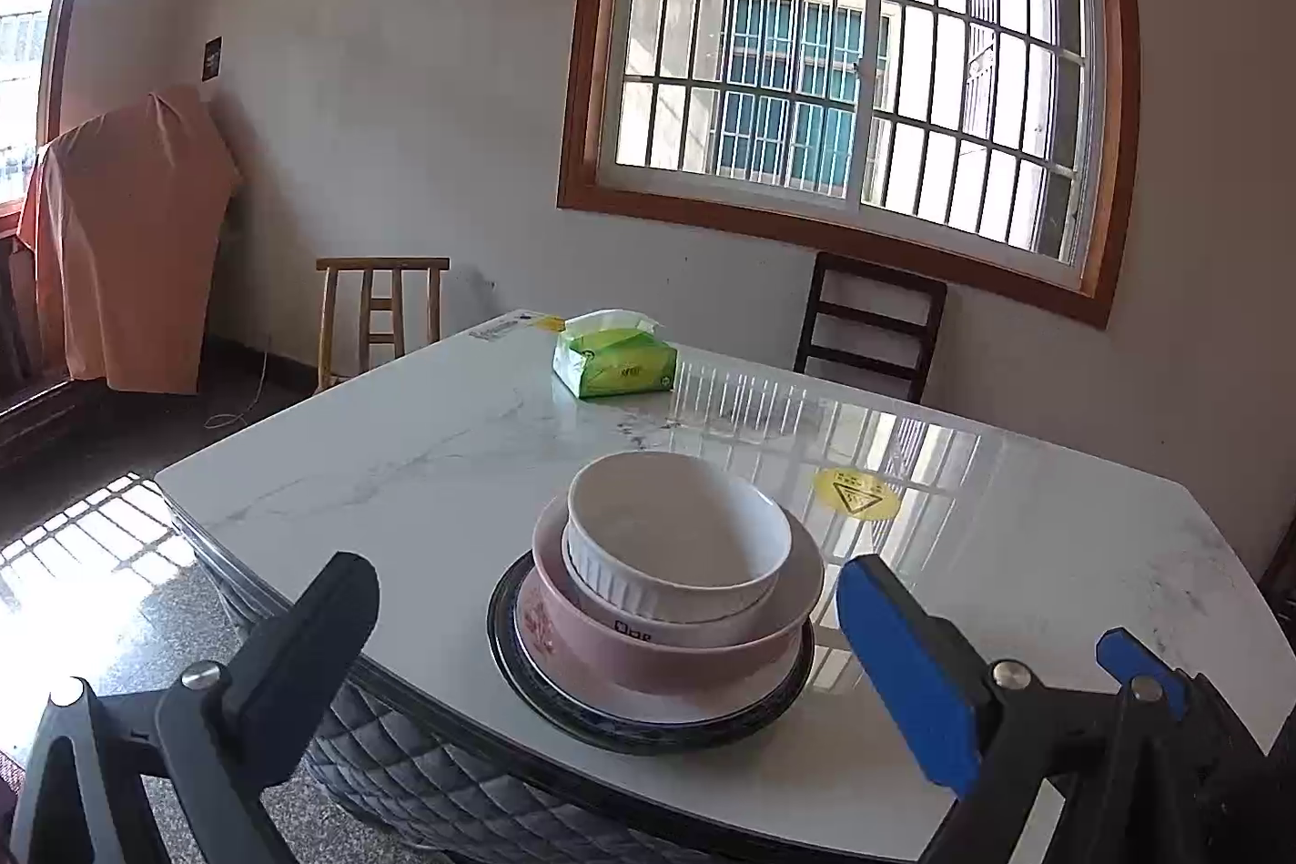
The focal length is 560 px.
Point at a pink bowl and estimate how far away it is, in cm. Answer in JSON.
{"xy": [642, 665], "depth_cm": 21.9}
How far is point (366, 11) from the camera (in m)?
1.427
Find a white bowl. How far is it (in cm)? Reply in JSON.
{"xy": [673, 538], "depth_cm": 29.5}
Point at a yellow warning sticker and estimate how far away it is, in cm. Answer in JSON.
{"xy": [855, 492], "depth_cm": 52.4}
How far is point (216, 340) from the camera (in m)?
2.173
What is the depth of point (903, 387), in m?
1.257
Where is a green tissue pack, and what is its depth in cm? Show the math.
Location: (607, 353)
Edges: (609, 311), (618, 393)
Apparent size = √((618 − 609)² + (393 − 311)²) = 82 px
Physical size ≈ 10.3 cm
Distance from the camera = focal length × physical size / apparent size = 560 × 10.3 / 82 = 70.3 cm
